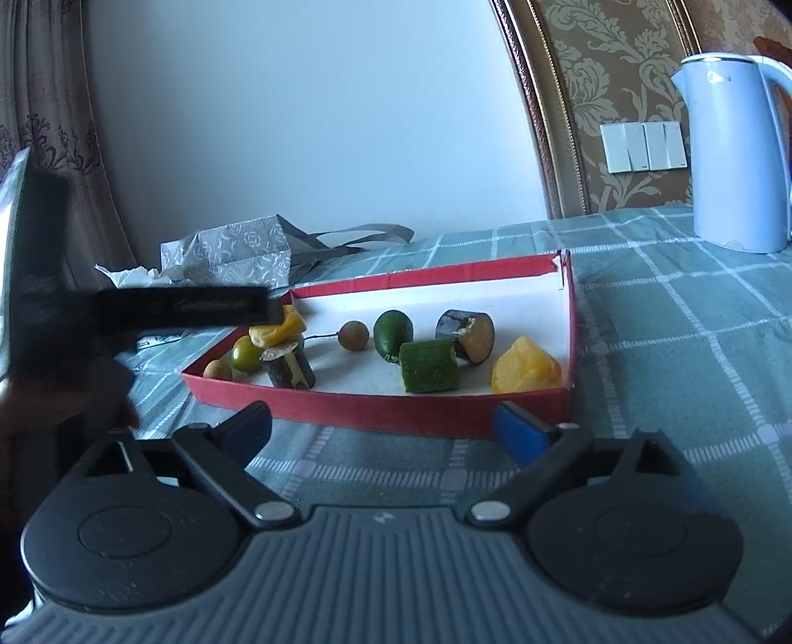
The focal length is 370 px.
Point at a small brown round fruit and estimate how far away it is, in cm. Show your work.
Location: (353, 336)
Opposite edges: (353, 320), (353, 351)
Size in pixels = 351 - 320 = 31 px
True size ≈ 2.6 cm
Distance from the camera = focal length · true size / size in pixels = 370 · 2.6 / 31 = 31.0 cm
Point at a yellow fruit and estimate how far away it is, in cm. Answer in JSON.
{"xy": [526, 367], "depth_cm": 18.5}
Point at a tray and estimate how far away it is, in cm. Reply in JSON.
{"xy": [526, 294], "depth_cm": 31.6}
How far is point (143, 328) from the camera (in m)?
0.13
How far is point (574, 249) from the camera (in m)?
0.39
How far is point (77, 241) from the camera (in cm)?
78.7
